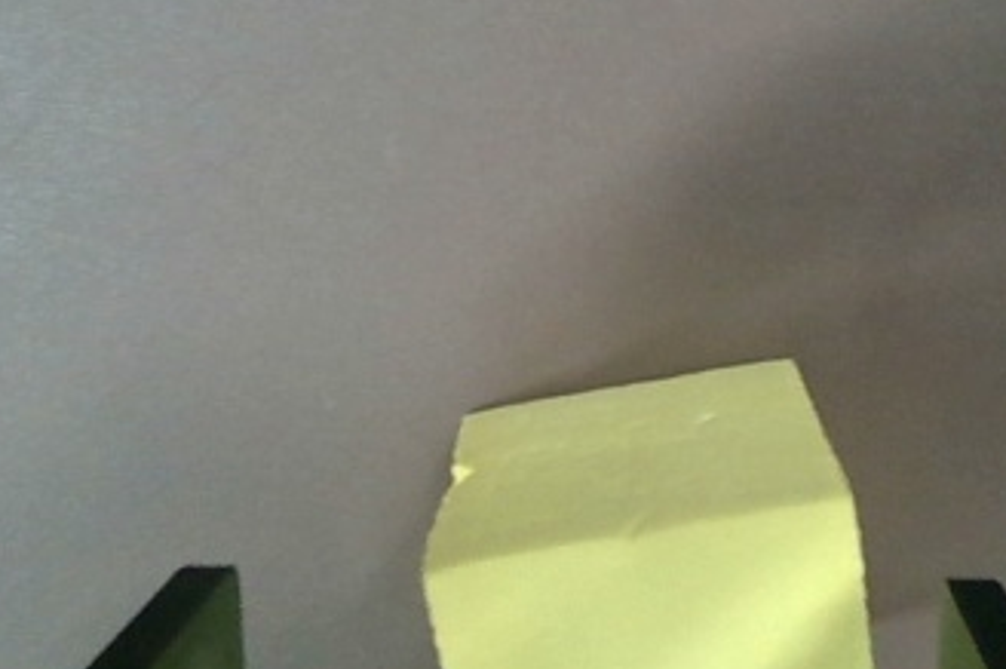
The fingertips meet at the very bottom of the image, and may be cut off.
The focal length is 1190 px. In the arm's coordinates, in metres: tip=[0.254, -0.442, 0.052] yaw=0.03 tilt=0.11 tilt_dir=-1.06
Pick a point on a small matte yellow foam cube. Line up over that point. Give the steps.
Small matte yellow foam cube: pixel (657, 645)
Where the gripper would land: (591, 630)
Error right in the picture ≈ 0.010 m
Error up in the picture ≈ -0.002 m
Picture right, in the arm's axes = (cos(yaw), sin(yaw)) = (cos(0.03), sin(0.03)) = (1.000, 0.030)
Picture up, in the arm's axes = (-sin(yaw), cos(yaw)) = (-0.030, 1.000)
Move = error right × picture right + error up × picture up = 0.010 × (1.000, 0.030) + (-0.002) × (-0.030, 1.000) = (0.010, -0.002) m
Goal = tip + move = (0.254, -0.442) + (0.010, -0.002) = (0.264, -0.444) m
Distance to move = √(0.010² + (-0.002)²) = 0.010 m
Lined up before the move (within 0.02 m)? 0.010 < 0.02, so yes
